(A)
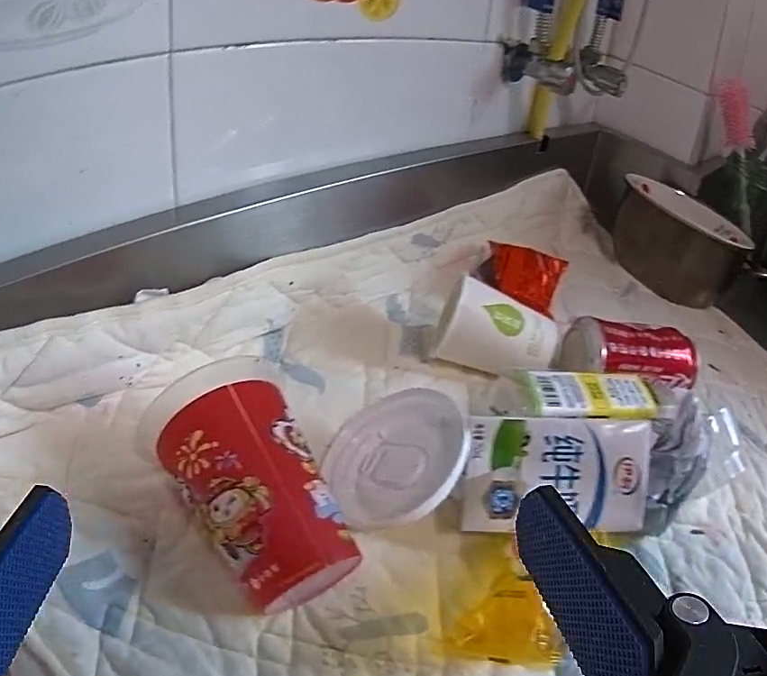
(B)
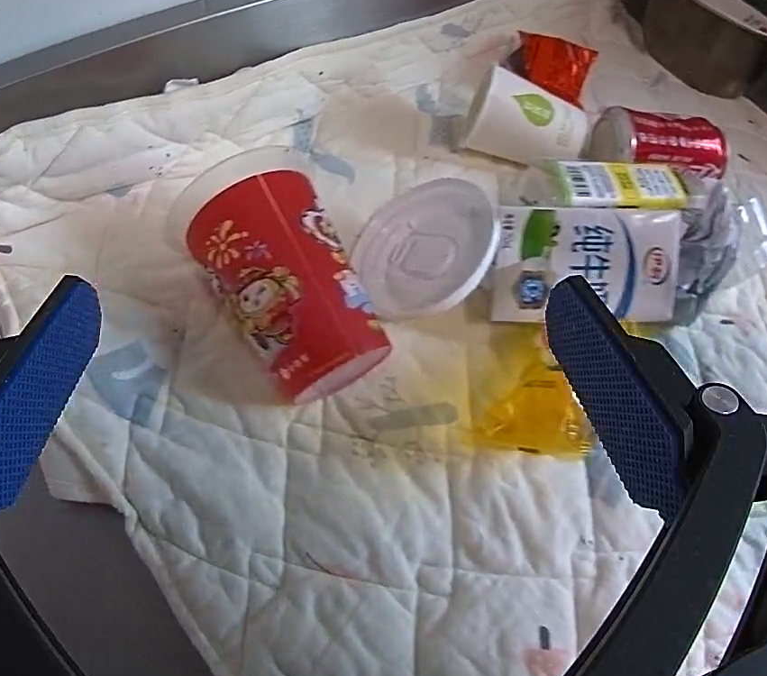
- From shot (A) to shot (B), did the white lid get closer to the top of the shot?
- yes
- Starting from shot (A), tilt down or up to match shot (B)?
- down
